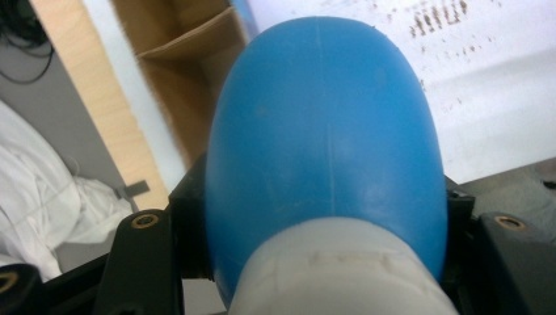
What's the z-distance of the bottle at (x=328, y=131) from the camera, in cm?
6.8 cm.
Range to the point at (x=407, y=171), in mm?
69 mm.
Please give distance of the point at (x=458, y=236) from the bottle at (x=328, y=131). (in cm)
4.7 cm.
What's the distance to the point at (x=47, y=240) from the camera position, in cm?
123.1 cm.
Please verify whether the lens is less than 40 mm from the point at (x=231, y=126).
No.
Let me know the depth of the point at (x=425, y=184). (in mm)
71 mm.
